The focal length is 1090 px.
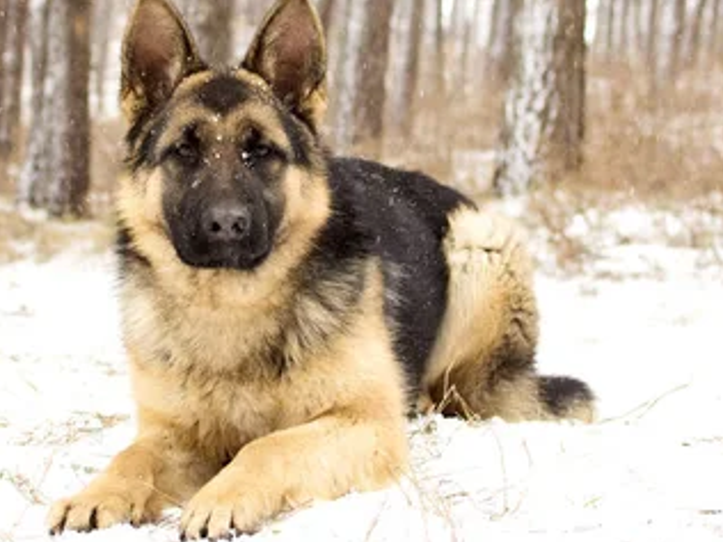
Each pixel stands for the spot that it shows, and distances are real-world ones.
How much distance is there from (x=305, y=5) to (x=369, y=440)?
1672mm

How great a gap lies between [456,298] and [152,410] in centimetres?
188

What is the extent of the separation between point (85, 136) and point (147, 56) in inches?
350

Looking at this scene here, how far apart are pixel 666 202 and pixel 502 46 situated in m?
13.8

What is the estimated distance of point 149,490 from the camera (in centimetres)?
337

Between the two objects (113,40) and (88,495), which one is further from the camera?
(113,40)

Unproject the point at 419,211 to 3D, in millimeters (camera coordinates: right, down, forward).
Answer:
(280, -290, 5339)

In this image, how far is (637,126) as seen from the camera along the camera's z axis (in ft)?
38.7

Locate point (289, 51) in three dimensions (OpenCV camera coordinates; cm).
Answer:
(-28, -86, 427)

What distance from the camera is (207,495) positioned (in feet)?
10.1

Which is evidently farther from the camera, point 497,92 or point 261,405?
point 497,92

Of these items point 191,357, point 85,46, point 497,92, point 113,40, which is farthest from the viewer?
point 113,40

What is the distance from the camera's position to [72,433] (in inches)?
179

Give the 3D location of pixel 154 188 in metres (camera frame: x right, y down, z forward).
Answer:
(-0.77, -0.31, 4.01)

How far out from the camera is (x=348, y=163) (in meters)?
5.13

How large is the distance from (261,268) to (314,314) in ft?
0.83

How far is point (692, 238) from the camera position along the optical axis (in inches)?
332

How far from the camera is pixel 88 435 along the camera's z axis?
4515 mm

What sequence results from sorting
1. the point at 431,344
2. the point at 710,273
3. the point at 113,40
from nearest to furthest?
1. the point at 431,344
2. the point at 710,273
3. the point at 113,40

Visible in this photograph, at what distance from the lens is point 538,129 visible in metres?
10.5

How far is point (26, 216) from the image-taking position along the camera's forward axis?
12.3m

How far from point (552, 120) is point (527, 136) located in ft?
0.90

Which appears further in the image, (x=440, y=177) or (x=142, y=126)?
(x=440, y=177)
